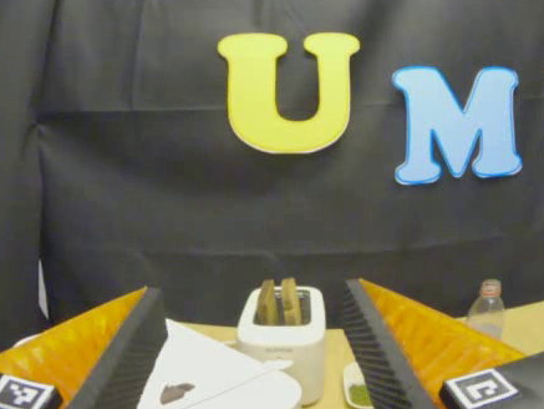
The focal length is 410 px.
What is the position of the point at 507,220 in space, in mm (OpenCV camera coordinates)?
(601, 79, 903)

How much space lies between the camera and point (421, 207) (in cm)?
92.4

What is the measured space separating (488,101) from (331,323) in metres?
0.742

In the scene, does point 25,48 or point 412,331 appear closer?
point 412,331

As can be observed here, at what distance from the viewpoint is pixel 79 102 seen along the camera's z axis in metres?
0.948

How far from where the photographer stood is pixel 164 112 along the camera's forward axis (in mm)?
936

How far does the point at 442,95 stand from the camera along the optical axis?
2.923ft

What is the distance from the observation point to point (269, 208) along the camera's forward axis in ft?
3.107

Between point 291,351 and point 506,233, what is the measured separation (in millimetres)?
707

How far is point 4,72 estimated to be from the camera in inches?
33.04

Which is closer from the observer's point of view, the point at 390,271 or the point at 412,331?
the point at 412,331

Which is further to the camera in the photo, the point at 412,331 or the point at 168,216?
the point at 168,216

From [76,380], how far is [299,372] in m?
0.472

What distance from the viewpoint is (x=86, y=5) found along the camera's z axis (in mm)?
937

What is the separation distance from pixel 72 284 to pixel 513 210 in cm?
117.6

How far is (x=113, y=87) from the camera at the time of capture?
940 mm

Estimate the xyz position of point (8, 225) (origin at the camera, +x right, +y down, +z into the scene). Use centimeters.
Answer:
(-69.7, 10.3, 90.5)

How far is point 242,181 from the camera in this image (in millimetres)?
943

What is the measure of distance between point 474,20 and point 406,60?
256mm

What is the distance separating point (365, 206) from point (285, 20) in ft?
1.844

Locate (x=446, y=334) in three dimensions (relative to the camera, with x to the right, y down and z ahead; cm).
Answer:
(5.5, 5.0, 11.4)
